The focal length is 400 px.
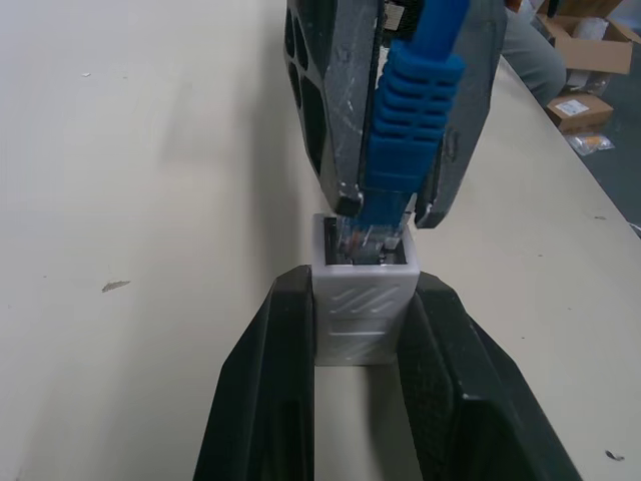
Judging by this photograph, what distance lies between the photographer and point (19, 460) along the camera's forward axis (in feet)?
0.259

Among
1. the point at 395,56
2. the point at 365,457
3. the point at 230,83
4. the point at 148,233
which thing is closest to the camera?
the point at 395,56

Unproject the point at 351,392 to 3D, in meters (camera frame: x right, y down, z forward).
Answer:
(0.007, 0.034, 0.088)

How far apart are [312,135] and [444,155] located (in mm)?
23

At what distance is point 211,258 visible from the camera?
11.4cm

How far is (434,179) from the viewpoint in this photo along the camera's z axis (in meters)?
0.065

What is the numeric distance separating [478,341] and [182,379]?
6.5cm

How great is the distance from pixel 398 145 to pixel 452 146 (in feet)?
0.039

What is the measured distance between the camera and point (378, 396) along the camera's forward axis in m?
0.088

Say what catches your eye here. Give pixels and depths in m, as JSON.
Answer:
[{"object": "tiny white boxy coupler", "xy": [363, 306], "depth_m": 0.079}]

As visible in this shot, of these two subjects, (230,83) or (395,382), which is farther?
(230,83)

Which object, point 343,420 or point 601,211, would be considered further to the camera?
point 601,211

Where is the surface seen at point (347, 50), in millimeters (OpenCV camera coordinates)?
(4, -29, 60)

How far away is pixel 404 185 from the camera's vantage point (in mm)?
65

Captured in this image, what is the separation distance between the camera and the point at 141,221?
122mm

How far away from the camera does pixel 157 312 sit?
4.03 inches

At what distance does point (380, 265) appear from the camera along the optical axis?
0.076 m

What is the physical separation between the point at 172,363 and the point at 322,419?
3.8cm
